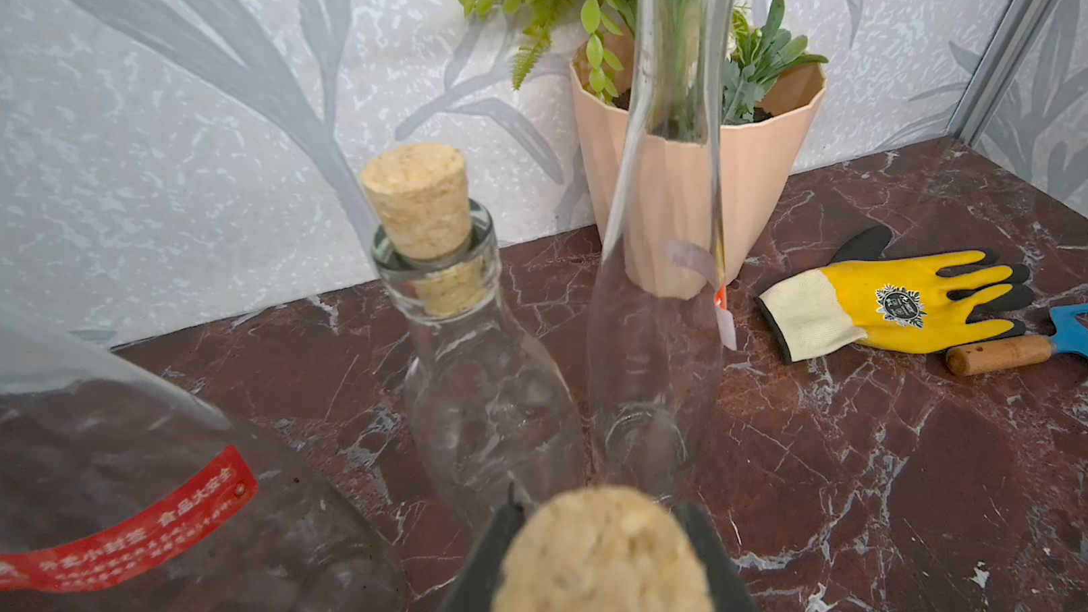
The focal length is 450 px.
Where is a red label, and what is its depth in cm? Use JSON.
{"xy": [115, 554], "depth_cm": 13.3}
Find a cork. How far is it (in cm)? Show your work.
Location: (412, 181)
Opposite edges: (378, 217), (467, 185)
Span in pixels = sqrt((467 - 378)**2 + (217 - 185)**2) = 95 px
Physical span ~ 2.0 cm
Depth = focal length * physical span / span in pixels = 450 * 2.0 / 95 = 9.5 cm
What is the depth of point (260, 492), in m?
0.169
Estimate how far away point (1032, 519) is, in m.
0.304
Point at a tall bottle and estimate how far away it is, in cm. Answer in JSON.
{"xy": [133, 504], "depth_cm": 13.4}
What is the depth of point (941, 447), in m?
0.339
